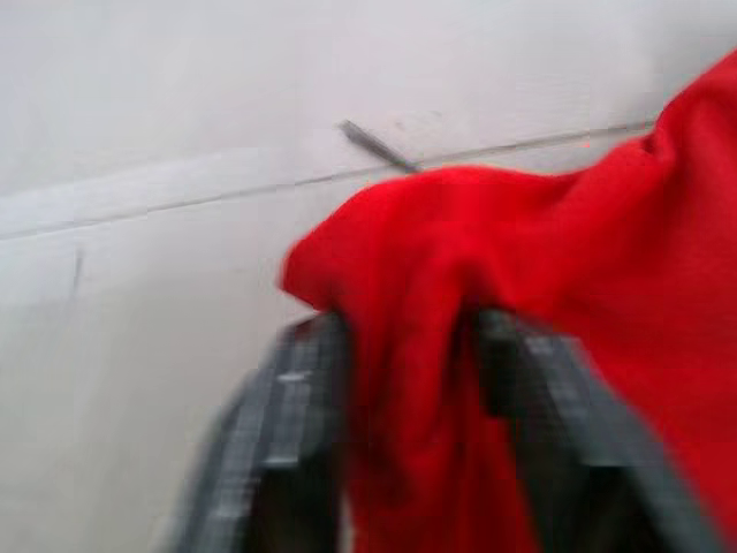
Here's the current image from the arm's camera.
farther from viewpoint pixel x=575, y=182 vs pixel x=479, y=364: pixel x=575, y=182
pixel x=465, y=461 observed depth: 3 in
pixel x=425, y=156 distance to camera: 6 in
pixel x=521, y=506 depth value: 3 in
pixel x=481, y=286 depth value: 3 in
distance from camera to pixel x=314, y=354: 3 in
